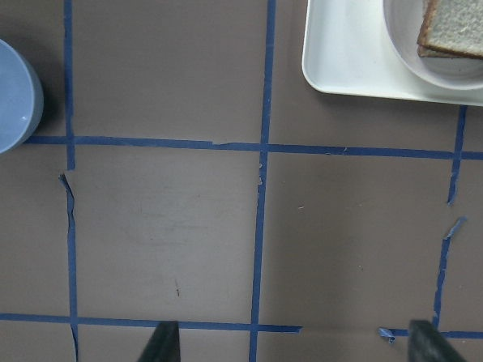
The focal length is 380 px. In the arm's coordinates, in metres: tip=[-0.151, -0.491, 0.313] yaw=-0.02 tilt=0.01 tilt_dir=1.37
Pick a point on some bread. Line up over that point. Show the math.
Bread: pixel (466, 27)
Spot straight below the gripper: (272, 215)
Offset right in the image ≈ 0.216 m
Offset up in the image ≈ 0.210 m
Image right, in the arm's axes = (cos(yaw), sin(yaw)) = (cos(-0.02), sin(-0.02)) = (1.000, -0.020)
Image up, in the arm's axes = (-sin(yaw), cos(yaw)) = (0.020, 1.000)
Move = offset right × image right + offset up × image up = 0.216 × (1.000, -0.020) + 0.210 × (0.020, 1.000) = (0.220, 0.206) m
New position = tip + move = (-0.151, -0.491) + (0.220, 0.206) = (0.069, -0.285) m
Distance to move = √(0.220² + 0.206²) = 0.301 m
Lined up before moving (within 0.02 m)? 0.301 ≥ 0.02, so no
